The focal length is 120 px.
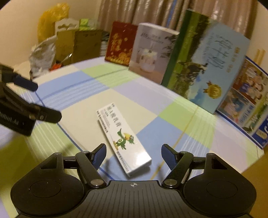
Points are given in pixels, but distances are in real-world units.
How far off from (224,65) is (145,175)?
1.092 feet

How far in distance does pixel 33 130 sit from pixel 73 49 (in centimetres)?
91.6

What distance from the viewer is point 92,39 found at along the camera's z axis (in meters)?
0.962

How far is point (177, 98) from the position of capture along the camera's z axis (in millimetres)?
364

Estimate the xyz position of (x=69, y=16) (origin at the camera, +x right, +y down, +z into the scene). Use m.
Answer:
(-0.808, -1.252, 1.059)

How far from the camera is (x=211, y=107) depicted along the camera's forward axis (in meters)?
0.339

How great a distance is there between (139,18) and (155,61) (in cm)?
113.6

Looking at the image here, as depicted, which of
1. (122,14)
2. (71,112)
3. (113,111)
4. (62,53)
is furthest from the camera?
(122,14)

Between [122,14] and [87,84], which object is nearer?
[87,84]

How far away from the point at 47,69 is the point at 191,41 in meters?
0.985

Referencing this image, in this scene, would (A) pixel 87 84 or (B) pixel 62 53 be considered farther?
(B) pixel 62 53

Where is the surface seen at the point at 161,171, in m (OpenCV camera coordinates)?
(0.043, 0.086, 0.179)

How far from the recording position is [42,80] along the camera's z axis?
293 millimetres

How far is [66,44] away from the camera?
0.815 meters

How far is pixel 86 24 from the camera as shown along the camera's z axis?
0.939 metres

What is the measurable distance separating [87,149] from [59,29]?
1.338 meters

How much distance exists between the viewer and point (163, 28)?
0.316m

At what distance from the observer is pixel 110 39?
40.1 cm

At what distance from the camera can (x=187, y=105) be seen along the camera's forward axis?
34.7cm

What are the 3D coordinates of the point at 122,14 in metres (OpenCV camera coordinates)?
(-0.129, -1.188, 1.122)

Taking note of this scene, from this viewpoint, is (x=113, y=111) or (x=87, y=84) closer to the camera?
(x=113, y=111)

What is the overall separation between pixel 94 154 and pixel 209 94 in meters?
0.357

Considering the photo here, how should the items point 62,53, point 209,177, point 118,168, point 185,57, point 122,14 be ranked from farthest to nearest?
point 122,14 > point 62,53 > point 185,57 > point 118,168 > point 209,177
